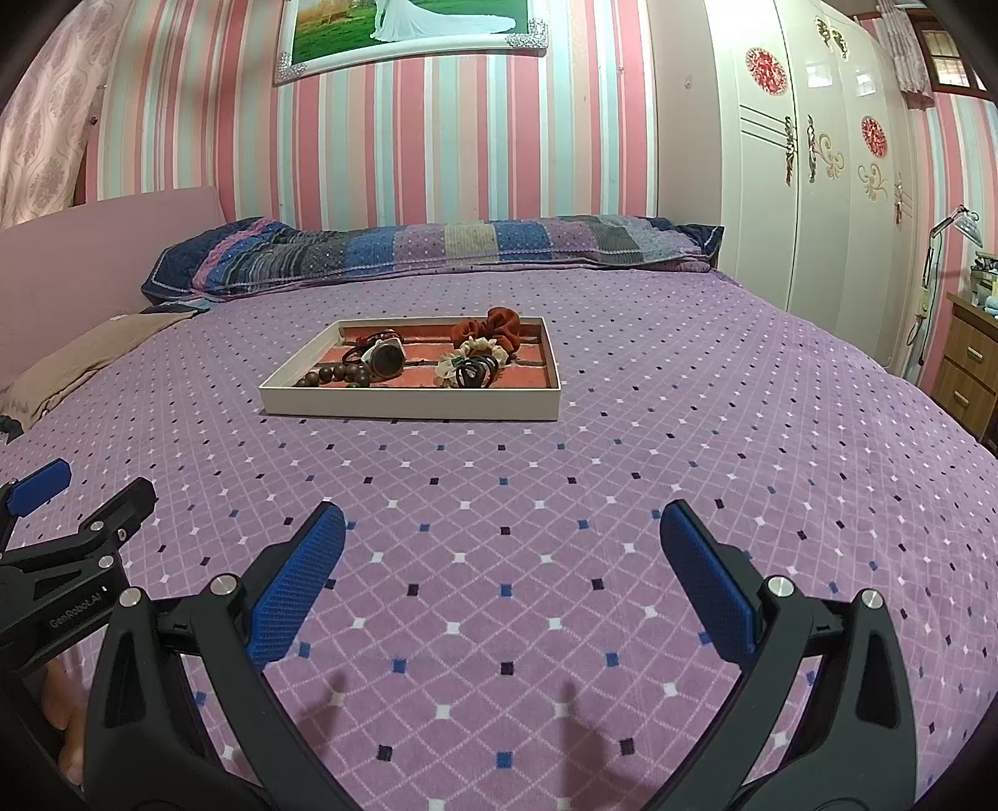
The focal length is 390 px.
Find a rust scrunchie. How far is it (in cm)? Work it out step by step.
Location: (500, 325)
Opposite edges: (456, 325), (519, 332)
Size in pixels = √((519 − 456)² + (332 − 325)²) = 63 px
Real size ≈ 8.2 cm
Distance = focal length × real size ÷ size in pixels = 390 × 8.2 ÷ 63 = 50.8 cm
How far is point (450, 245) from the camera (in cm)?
112.9
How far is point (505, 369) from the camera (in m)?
0.484
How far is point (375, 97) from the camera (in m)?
1.348
